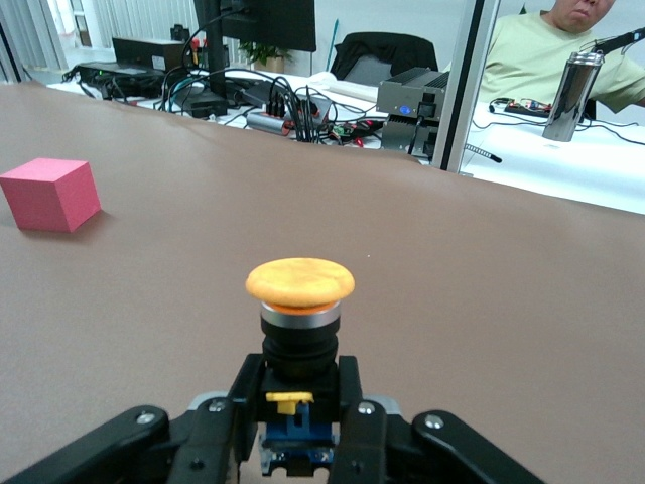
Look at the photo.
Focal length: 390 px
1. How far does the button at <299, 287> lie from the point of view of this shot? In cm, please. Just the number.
12.2
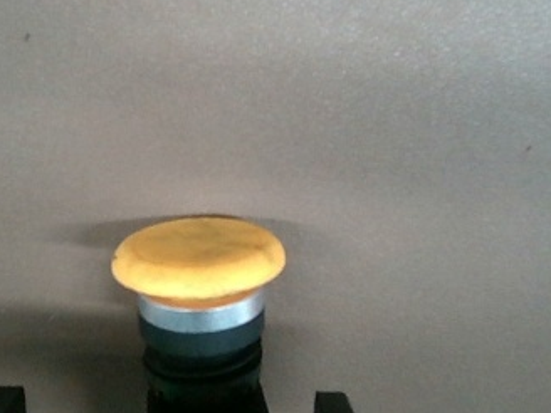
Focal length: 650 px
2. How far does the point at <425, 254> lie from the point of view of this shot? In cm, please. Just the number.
17.7
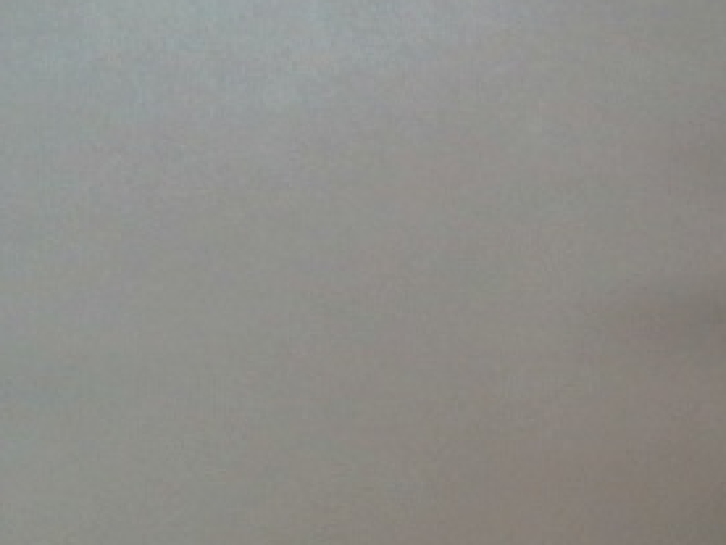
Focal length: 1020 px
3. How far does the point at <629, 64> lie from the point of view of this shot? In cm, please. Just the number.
55.6
